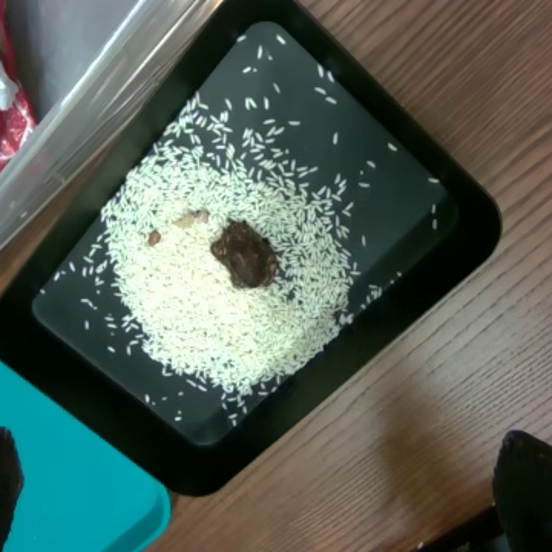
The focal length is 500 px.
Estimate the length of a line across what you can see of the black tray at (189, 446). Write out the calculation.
True span ≈ 19.9 cm
Edge pixels: (115, 147), (345, 377)
Apparent span = √((345 − 115)² + (377 − 147)²) = 325 px
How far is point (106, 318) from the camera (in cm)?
34.1
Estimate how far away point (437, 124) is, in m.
0.282
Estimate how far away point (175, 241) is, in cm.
31.5
